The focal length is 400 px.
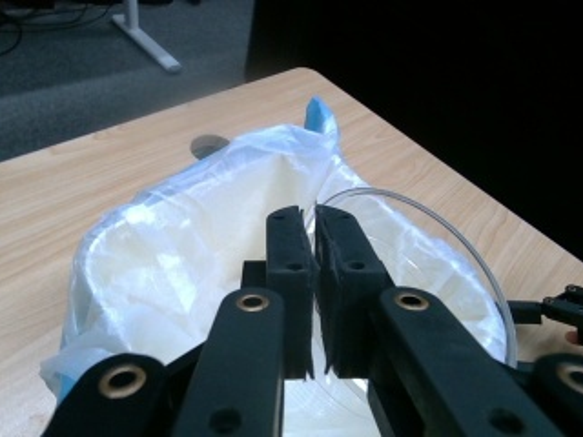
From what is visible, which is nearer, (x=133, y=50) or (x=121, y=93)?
(x=121, y=93)

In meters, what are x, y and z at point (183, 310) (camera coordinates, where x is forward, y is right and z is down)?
(0.219, -0.061, 0.052)

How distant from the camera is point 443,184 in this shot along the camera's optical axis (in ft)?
1.654

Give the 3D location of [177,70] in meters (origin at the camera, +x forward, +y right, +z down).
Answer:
(1.659, -0.487, -0.634)

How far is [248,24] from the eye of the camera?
2.117 m

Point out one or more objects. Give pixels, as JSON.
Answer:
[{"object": "clear round plastic lid", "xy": [467, 248]}]

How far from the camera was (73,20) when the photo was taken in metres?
1.739

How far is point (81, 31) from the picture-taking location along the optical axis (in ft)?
5.568

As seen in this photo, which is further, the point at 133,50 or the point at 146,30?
the point at 146,30

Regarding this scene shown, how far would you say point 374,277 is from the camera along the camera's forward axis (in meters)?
0.081

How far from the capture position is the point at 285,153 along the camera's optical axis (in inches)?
9.40

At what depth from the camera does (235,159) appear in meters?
0.221

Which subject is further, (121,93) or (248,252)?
(121,93)

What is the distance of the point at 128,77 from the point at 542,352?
1.636m

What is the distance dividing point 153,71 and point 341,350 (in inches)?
69.75

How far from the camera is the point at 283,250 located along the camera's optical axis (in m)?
0.089

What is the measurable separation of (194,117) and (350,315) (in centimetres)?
43.7

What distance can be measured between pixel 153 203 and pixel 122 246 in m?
0.026
